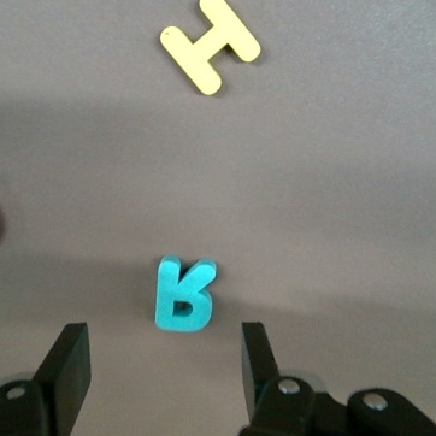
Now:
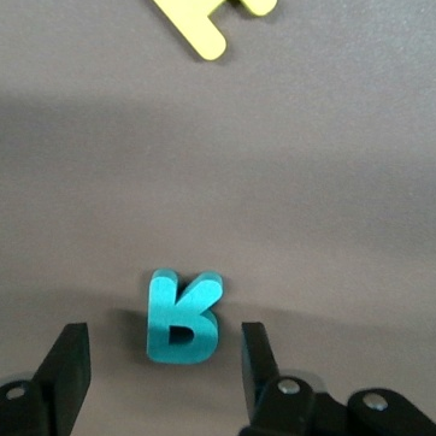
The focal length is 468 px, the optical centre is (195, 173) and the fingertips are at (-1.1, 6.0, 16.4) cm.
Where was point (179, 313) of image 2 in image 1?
[181, 291]
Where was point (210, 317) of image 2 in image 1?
[206, 294]
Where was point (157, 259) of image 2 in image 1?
[165, 247]
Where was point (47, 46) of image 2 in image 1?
[82, 79]
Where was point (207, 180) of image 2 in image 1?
[206, 185]
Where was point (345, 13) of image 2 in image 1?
[315, 59]
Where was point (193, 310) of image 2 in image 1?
[192, 288]
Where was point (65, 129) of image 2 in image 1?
[95, 144]
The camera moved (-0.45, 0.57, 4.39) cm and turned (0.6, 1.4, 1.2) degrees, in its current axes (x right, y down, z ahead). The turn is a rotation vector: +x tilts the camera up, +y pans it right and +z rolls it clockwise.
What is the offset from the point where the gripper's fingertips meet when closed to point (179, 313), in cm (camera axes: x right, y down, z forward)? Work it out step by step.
Same point in image 1: (181, 291)
Lens distortion: small
With the camera's turn undone = (181, 291) rotated by (-0.6, -1.4, -1.2) degrees = (172, 297)
Shift in y = 297 - 313 = -16 px
Pixels from centre = 297 - 173 = 124 px
Depth = (focal length * move down - pixels from centre * move ahead) / shift = (468 * 0.57 - 124 * 4.39) / (-16) = (266.76 - 544.36) / (-16) = -277.6 / (-16) = 17.4 cm
Right of the camera = (x - centre x) * depth / focal length = (179 - 195) * 17.4 / 468 = -0.6 cm
Down from the camera = (y - centre y) * depth / focal length = (313 - 173) * 17.4 / 468 = 5.2 cm
Offset = (right, down, depth) - fingertips = (-0.6, 5.2, 17.4) - (-1.1, 6.0, 16.4) = (0.5, -0.8, 1.0) cm
Is that point where the fingertips would close? maybe
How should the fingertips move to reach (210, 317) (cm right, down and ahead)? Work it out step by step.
Same point in image 1: (206, 294)
Lens distortion: small
With the camera's turn undone = (206, 294) rotated by (-0.6, -1.4, -1.2) degrees = (197, 299)
Shift in y = 299 - 317 = -18 px
Pixels from centre = 299 - 173 = 126 px
Depth = (focal length * move down - pixels from centre * move ahead) / shift = (468 * 0.57 - 126 * 4.39) / (-18) = (266.76 - 553.14) / (-18) = -286.38 / (-18) = 15.9 cm
Right of the camera = (x - centre x) * depth / focal length = (210 - 195) * 15.9 / 468 = 0.5 cm
Down from the camera = (y - centre y) * depth / focal length = (317 - 173) * 15.9 / 468 = 4.9 cm
Offset = (right, down, depth) - fingertips = (0.5, 4.9, 15.9) - (-1.1, 6.0, 16.4) = (1.6, -1.1, -0.5) cm
Is that point where the fingertips would close? maybe
